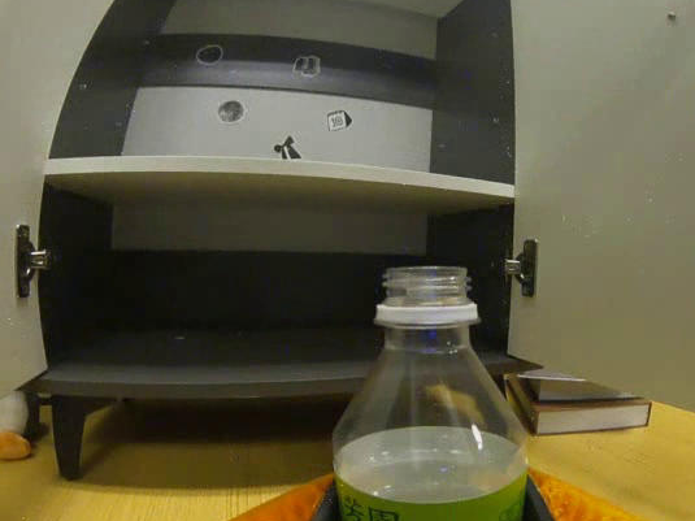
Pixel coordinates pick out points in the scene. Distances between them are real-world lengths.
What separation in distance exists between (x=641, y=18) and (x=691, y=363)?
12.57 inches

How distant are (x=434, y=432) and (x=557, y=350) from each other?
293 mm

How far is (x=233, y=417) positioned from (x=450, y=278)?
0.558m

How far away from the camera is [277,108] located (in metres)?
0.625

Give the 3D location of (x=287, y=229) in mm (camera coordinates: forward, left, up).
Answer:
(633, 92, 54)

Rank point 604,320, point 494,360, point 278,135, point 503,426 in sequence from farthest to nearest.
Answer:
point 278,135, point 494,360, point 604,320, point 503,426

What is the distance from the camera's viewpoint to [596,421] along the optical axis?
432 millimetres

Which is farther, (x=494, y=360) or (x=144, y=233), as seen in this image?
(x=144, y=233)

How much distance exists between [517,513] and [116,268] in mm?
627

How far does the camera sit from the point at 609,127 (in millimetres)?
284

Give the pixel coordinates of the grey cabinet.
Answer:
(282, 183)

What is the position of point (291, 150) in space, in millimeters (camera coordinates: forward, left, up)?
(636, 93, 194)

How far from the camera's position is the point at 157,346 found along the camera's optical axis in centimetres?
47.0

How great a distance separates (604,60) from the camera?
0.924 feet

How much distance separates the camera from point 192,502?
1.163ft

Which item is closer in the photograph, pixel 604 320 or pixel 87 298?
pixel 604 320

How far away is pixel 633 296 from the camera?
25.9 cm

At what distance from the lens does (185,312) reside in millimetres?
600
